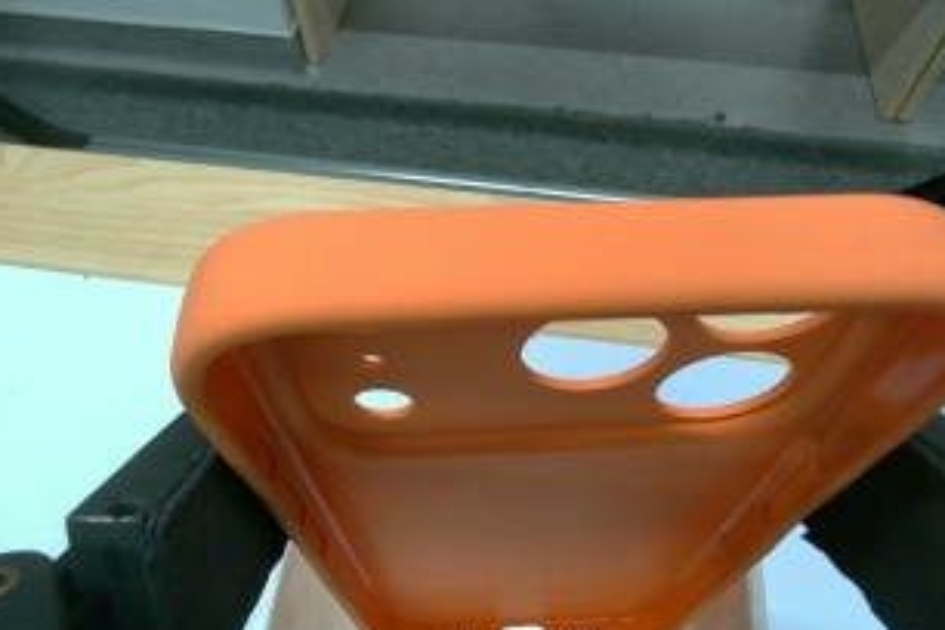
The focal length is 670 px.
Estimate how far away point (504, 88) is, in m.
1.365
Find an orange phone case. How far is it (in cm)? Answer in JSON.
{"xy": [538, 486], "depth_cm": 8.9}
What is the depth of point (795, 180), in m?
1.240
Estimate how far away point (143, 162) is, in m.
0.364
